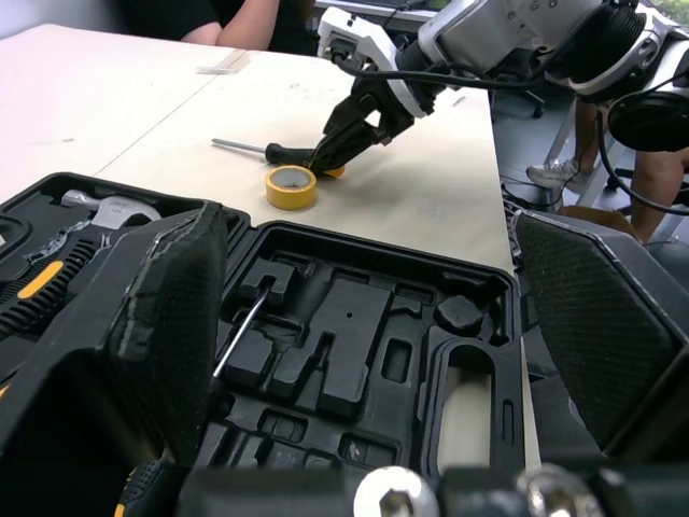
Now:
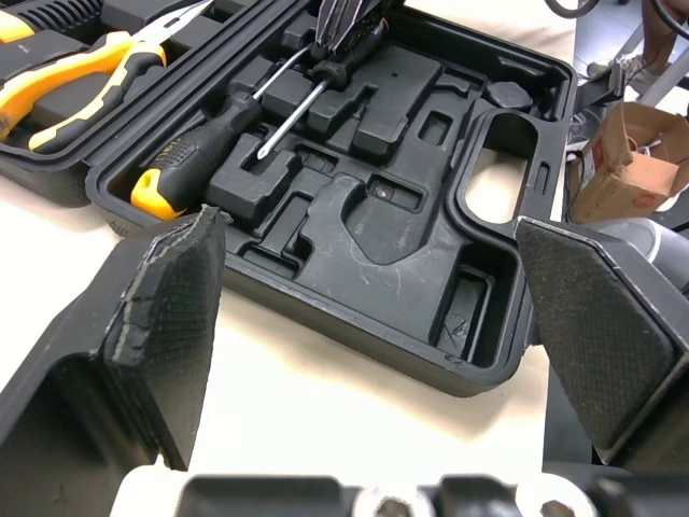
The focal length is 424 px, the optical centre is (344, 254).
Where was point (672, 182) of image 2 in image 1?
hidden
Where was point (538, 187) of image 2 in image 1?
[507, 435]
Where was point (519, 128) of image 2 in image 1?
[476, 353]
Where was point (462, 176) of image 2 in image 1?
[431, 434]
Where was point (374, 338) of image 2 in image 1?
out of view
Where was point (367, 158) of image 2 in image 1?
[336, 419]
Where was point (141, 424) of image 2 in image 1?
on the gripper
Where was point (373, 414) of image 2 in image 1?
out of view
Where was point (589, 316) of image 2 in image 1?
on the gripper
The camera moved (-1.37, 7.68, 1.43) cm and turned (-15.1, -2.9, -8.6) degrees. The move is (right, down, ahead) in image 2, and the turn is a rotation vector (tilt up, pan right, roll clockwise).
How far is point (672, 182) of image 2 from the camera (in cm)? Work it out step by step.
Match in image 1: hidden, so can't triangulate
Depth: about 138.2 cm
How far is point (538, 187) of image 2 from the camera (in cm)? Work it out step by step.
Match in image 1: (507, 435)
Lens distortion: small
Corrected for the turn = (507, 435) rotated by (15.1, 2.9, 8.6) degrees = (499, 338)
Disparity in y = 338 - 187 = 151 px
Pixels from centre = 338 - 254 = 84 px
Depth = (focal length * move down - pixels from centre * move ahead) / disparity = (424 * 7.68 - 84 * 1.43) / 151 = (3256.32 - 120.12) / 151 = 3136.2 / 151 = 20.8 cm
